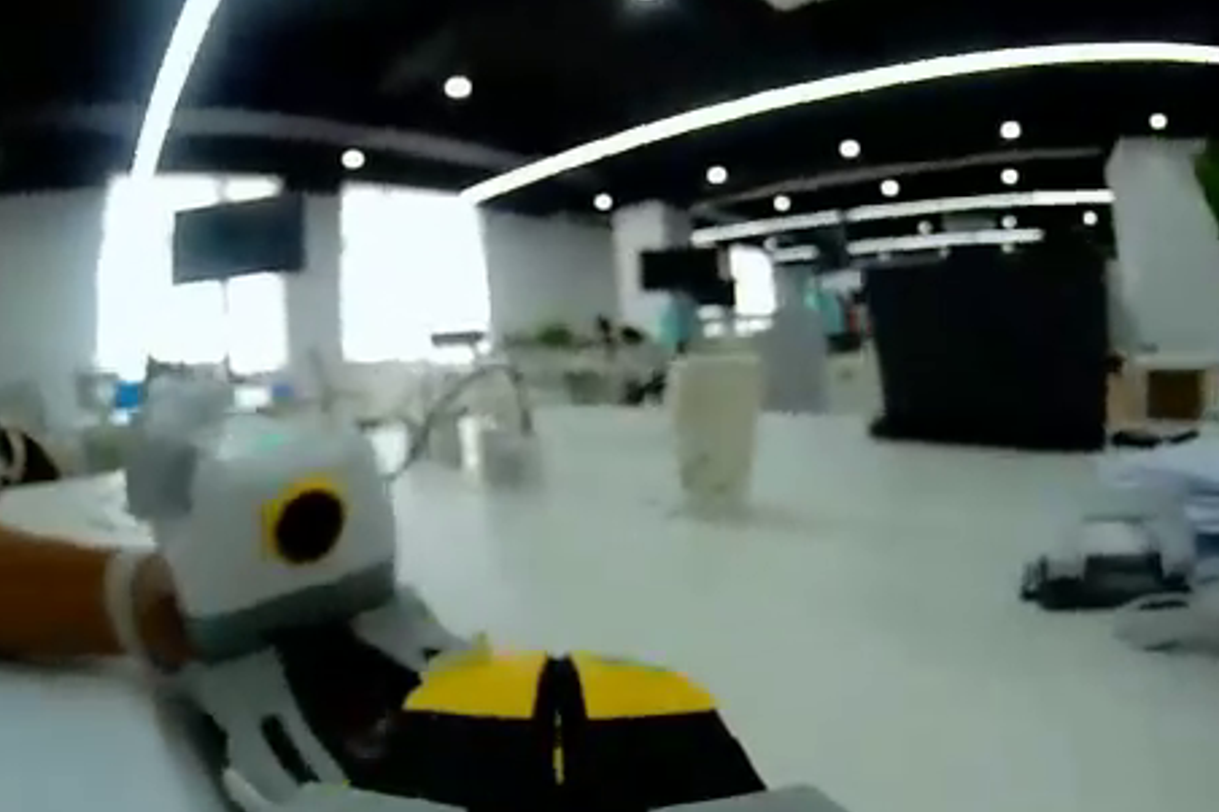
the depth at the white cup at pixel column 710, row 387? 16.6 in
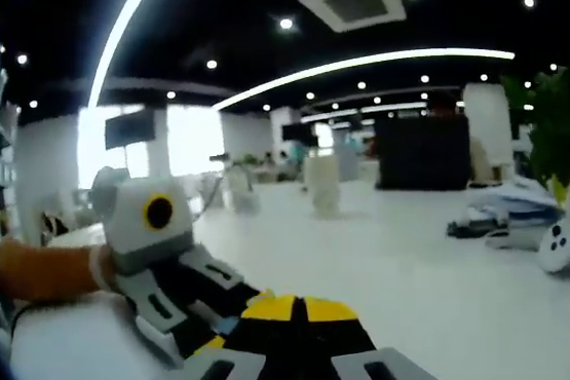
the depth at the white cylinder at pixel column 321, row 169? 17.5 in
